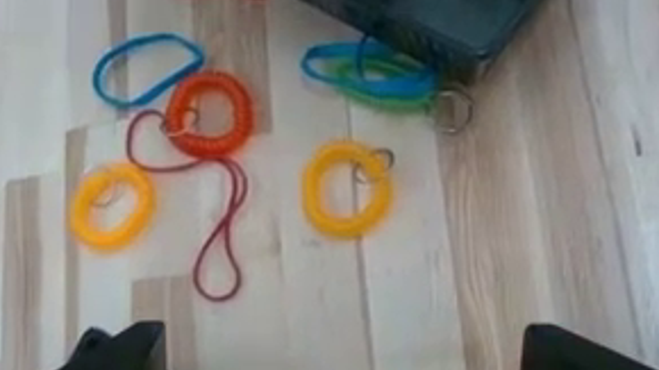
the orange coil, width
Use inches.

roughly 2.0 inches

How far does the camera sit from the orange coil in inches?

roughly 16.9 inches

